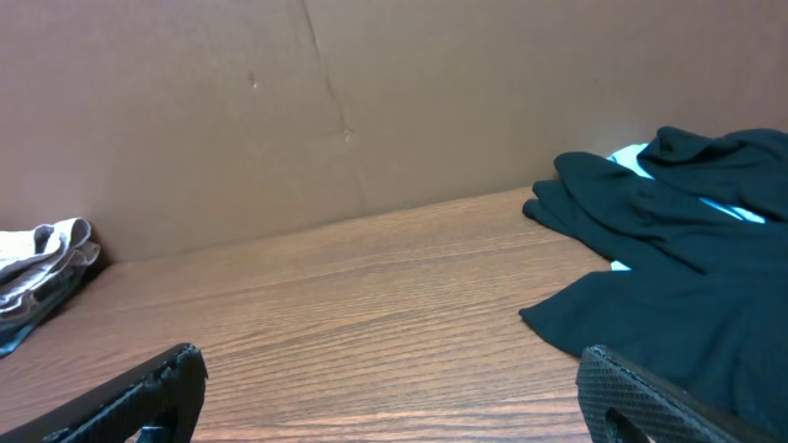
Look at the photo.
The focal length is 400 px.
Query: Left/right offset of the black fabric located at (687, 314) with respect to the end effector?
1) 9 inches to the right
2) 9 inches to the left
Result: 1
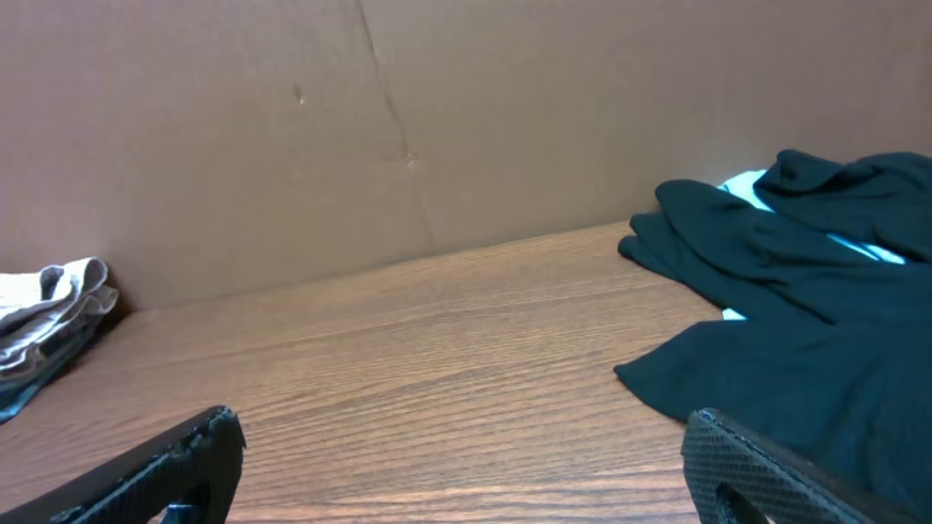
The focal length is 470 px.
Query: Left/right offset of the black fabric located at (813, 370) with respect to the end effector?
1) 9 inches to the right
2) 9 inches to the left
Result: 1
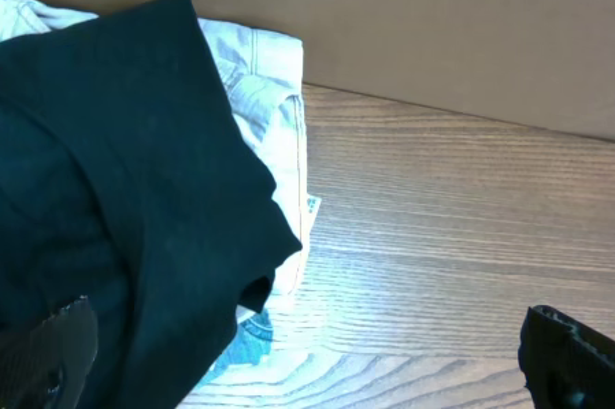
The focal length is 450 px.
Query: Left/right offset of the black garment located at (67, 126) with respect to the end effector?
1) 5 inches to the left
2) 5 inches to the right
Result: 1
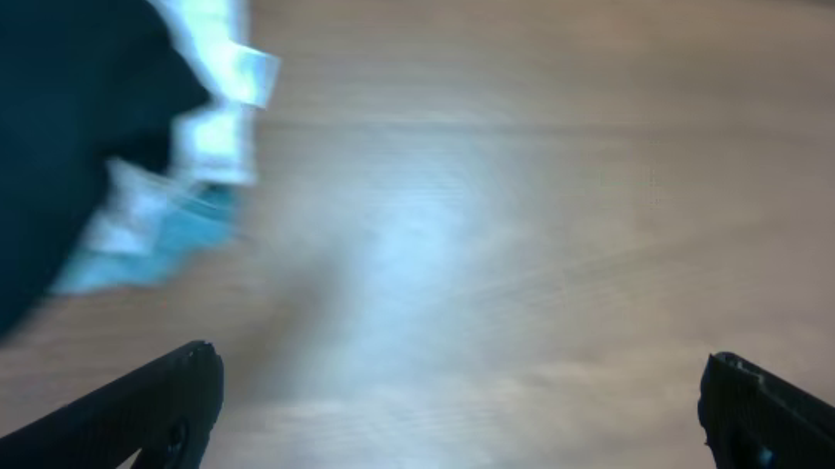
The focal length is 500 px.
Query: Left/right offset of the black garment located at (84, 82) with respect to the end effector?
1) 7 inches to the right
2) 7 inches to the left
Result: 2
